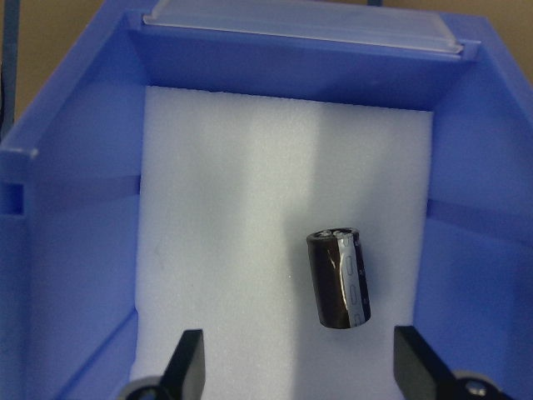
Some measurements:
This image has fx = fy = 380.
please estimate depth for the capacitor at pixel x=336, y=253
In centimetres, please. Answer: 22.9 cm.
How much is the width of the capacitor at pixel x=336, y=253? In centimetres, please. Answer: 3.2 cm.
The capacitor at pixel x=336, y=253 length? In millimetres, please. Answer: 60 mm.
